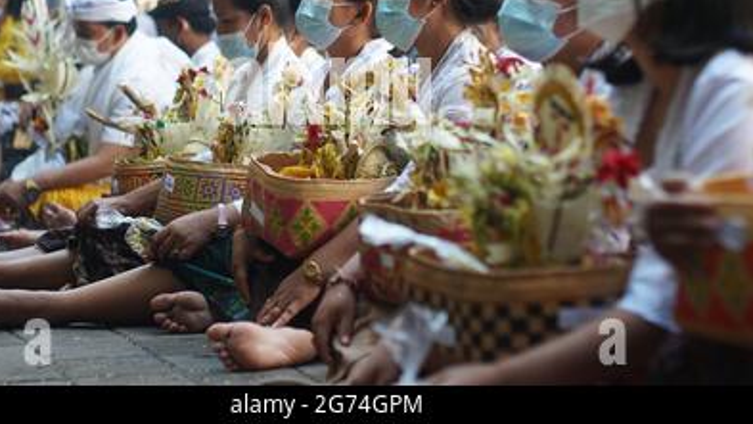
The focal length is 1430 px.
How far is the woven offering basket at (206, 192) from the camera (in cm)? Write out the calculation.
Endpoints: (159, 190), (244, 190)
True span ≈ 30.4 cm
Span in the image = 244 − 159 = 85 px
Depth = focal length × true span / span in the image = 1430 × 30.4 / 85 = 511.4 cm
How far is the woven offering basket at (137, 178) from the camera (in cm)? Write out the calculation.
Endpoints: (110, 185), (164, 160)
True span ≈ 24.7 cm
Span in the image = √((164 − 110)² + (185 − 160)²) = 60 px
Depth = focal length × true span / span in the image = 1430 × 24.7 / 60 = 588.7 cm
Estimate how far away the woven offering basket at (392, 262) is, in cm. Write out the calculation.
Endpoints: (390, 194), (390, 305)
True span ≈ 27.8 cm
Span in the image = 305 − 194 = 111 px
Depth = focal length × true span / span in the image = 1430 × 27.8 / 111 = 358.1 cm
